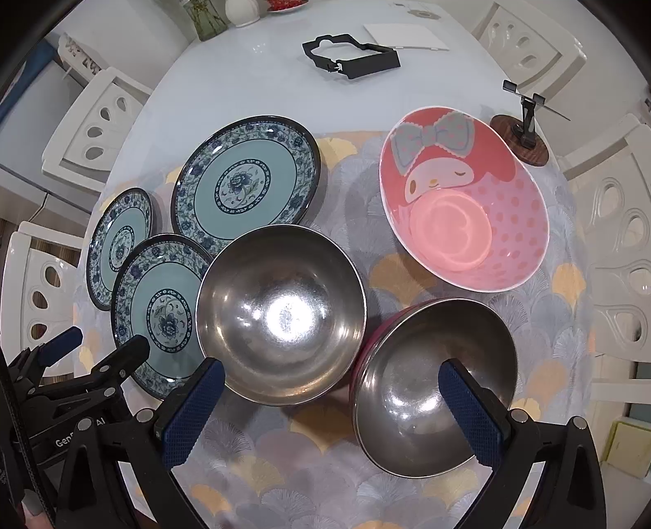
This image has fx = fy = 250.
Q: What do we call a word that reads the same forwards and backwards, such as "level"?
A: It is called a palindrome.
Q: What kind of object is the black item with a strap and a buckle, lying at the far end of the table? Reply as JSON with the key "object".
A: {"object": "strap"}
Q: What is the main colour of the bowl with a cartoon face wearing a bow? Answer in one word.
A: Pink
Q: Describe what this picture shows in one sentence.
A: Black grippers reach over a table set with patterned plates, two shiny metal bowls and a cartoon bowl, with white chairs around it.
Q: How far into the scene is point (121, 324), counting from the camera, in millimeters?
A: Approximately 227 mm
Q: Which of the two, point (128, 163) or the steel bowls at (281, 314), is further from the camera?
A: Point (128, 163)
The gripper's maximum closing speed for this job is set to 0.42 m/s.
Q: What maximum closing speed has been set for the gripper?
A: 0.42 m/s
